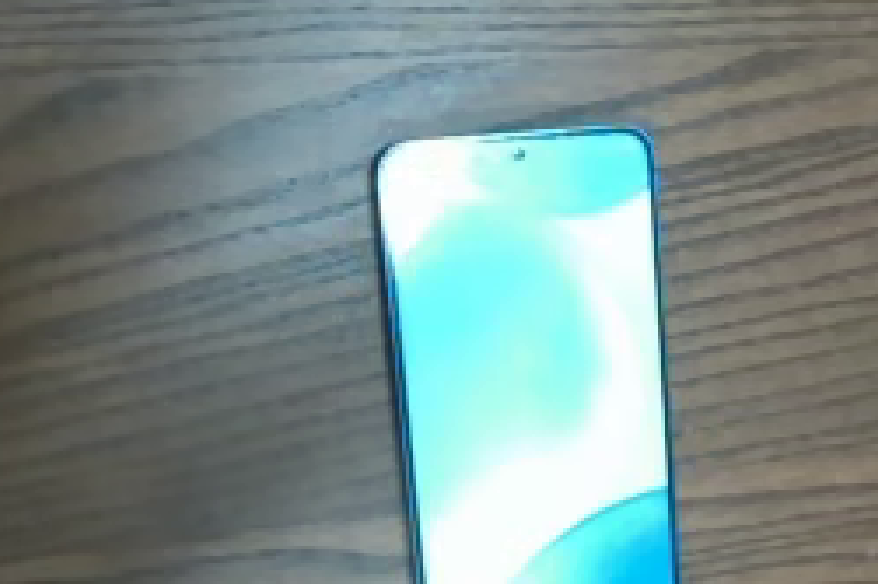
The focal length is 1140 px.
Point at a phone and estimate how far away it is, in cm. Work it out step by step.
Location: (512, 211)
Opposite edges: (401, 429), (666, 411)
Size in pixels = sqrt((666 - 401)^2 + (429 - 411)^2) = 266 px
Actual size ≈ 7.4 cm
Depth = focal length * actual size / size in pixels = 1140 * 7.4 / 266 = 31.7 cm
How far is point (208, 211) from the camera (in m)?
0.289
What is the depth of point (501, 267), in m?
0.301
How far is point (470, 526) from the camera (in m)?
0.310
